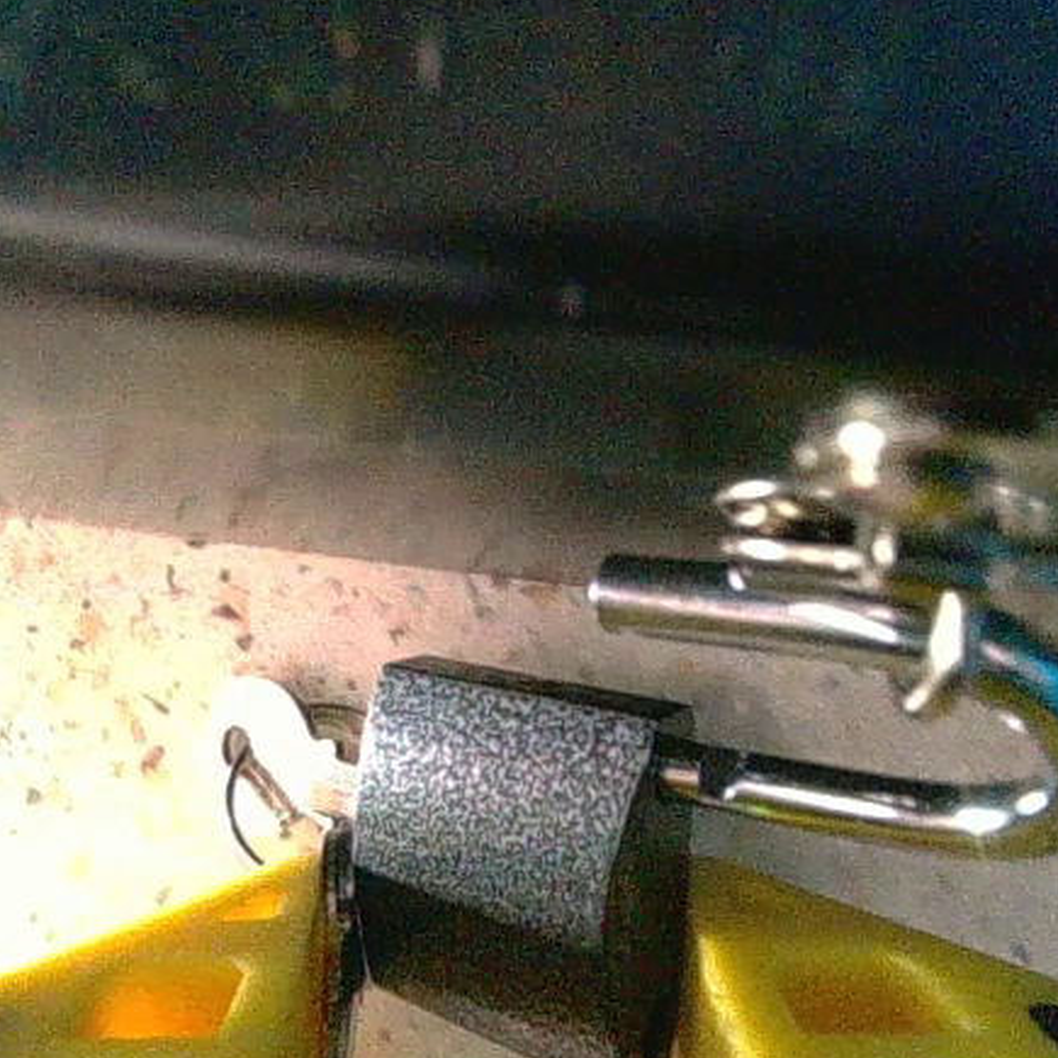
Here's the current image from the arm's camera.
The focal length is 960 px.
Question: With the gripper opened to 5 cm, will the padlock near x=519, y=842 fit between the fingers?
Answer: Yes.

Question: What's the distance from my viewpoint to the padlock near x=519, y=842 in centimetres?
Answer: 7.8 cm.

